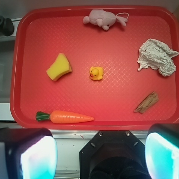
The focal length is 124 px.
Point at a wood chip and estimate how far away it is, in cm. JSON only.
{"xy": [147, 102], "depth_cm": 28.4}
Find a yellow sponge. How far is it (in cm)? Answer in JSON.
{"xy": [59, 67], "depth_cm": 28.0}
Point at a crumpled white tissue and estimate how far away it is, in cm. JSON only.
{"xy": [156, 56], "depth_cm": 27.0}
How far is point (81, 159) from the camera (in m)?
0.26
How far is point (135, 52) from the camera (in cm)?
30.2
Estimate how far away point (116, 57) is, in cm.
30.0
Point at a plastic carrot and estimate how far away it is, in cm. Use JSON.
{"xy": [67, 117], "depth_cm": 27.0}
